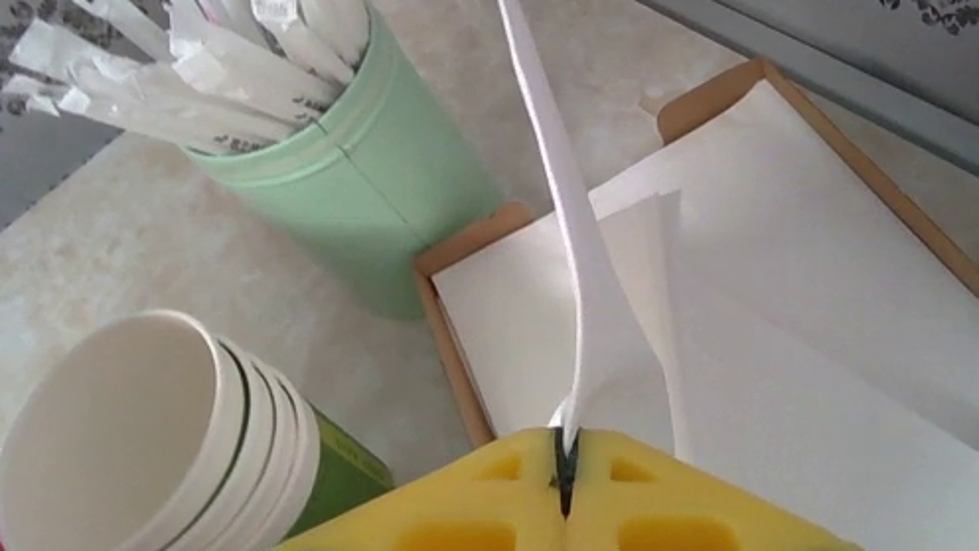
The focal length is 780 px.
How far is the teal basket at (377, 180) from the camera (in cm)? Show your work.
True size ≈ 9.2 cm
Edge pixels: (297, 240), (447, 117)
Size in pixels = √((447 - 297)² + (240 - 117)²) = 194 px
Depth = focal length × true size / size in pixels = 780 × 9.2 / 194 = 37.0 cm
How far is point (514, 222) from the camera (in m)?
0.399
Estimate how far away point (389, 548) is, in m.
0.067
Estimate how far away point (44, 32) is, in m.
0.297
